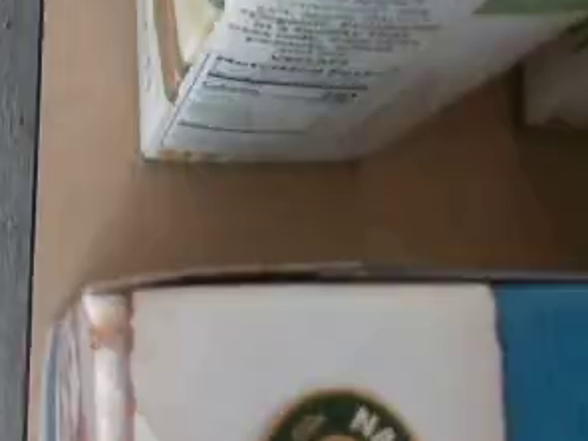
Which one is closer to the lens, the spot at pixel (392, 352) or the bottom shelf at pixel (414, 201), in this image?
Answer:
the spot at pixel (392, 352)
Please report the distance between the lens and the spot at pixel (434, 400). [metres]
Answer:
0.135 metres
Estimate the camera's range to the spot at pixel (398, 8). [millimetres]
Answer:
187 millimetres
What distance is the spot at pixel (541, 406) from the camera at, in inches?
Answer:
5.4 inches
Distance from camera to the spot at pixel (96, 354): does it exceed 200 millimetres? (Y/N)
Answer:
N
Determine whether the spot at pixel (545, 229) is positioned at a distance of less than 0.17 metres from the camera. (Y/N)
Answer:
N
